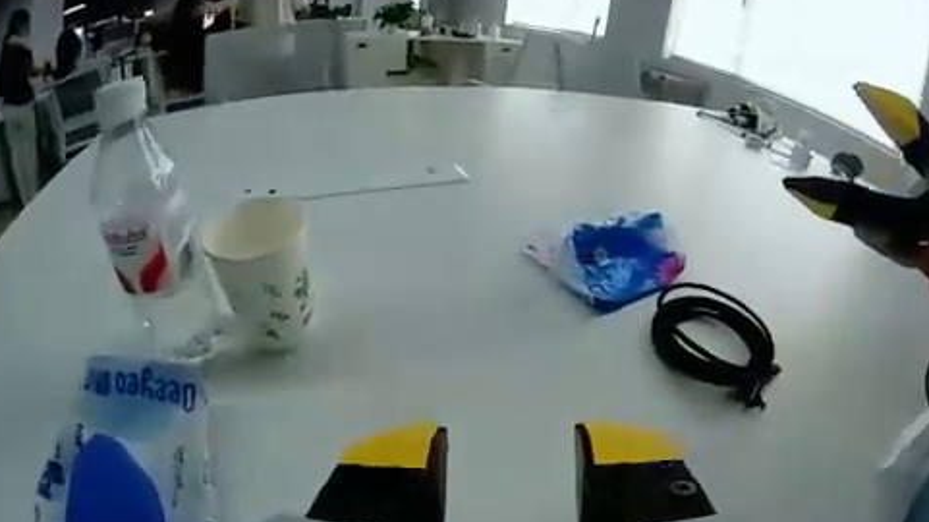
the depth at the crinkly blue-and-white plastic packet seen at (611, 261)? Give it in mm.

356 millimeters

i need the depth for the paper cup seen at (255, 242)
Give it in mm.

193 millimeters

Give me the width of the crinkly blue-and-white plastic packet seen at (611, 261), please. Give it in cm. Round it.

8 centimeters

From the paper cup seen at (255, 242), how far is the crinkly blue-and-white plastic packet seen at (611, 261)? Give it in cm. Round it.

28 centimeters

